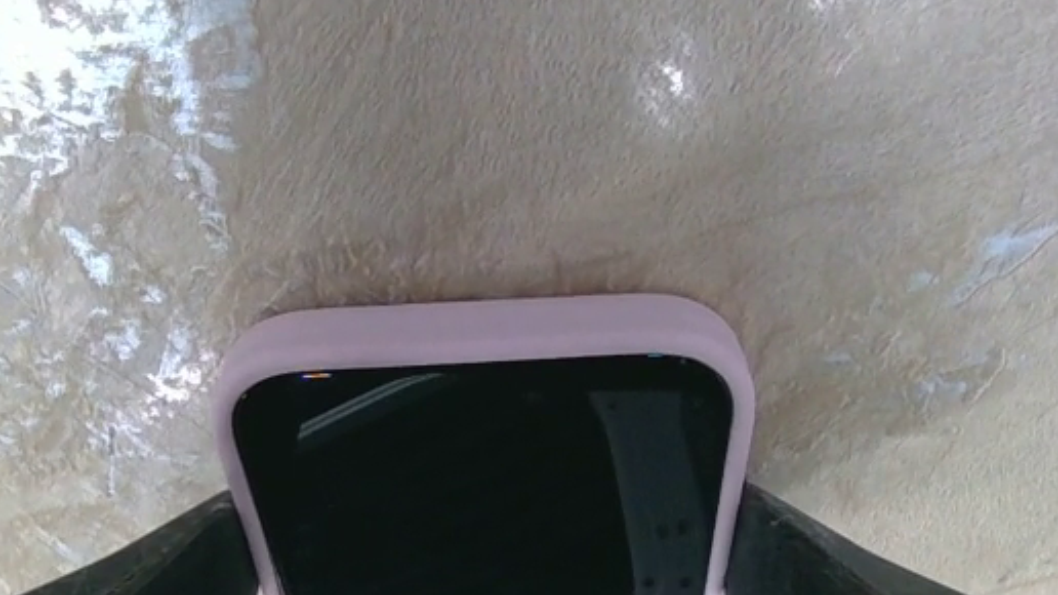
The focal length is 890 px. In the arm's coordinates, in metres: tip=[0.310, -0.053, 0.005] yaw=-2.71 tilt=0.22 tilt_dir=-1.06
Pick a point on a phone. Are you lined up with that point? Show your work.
Phone: pixel (484, 452)
Spot straight below the gripper: (480, 551)
Error right in the picture: about 0.001 m
Error up in the picture: about 0.026 m
Picture right, in the arm's axes = (cos(yaw), sin(yaw)) = (cos(-2.71), sin(-2.71)) = (-0.908, -0.418)
Picture up, in the arm's axes = (-sin(yaw), cos(yaw)) = (0.418, -0.908)
Move = error right * picture right + error up * picture up = 0.001 * (-0.908, -0.418) + 0.026 * (0.418, -0.908) = (0.010, -0.024) m
New position = tip + move = (0.310, -0.053) + (0.010, -0.024) = (0.320, -0.077) m
Distance to move = sqrt(0.010^2 + (-0.024)^2) = 0.026 m
Lined up (within 0.02 m)? 0.026 >= 0.02, so no
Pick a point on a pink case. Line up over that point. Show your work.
Pink case: pixel (423, 335)
Spot straight below the gripper: (480, 551)
Error right in the picture: about -0.007 m
Error up in the picture: about 0.044 m
Picture right, in the arm's axes = (cos(yaw), sin(yaw)) = (cos(-2.71), sin(-2.71)) = (-0.908, -0.418)
Picture up, in the arm's axes = (-sin(yaw), cos(yaw)) = (0.418, -0.908)
Move = error right * picture right + error up * picture up = -0.007 * (-0.908, -0.418) + 0.044 * (0.418, -0.908) = (0.025, -0.037) m
New position = tip + move = (0.310, -0.053) + (0.025, -0.037) = (0.335, -0.090) m
Distance to move = sqrt(0.025^2 + (-0.037)^2) = 0.045 m
Lined up already (within 0.02 m)? 0.045 >= 0.02, so no
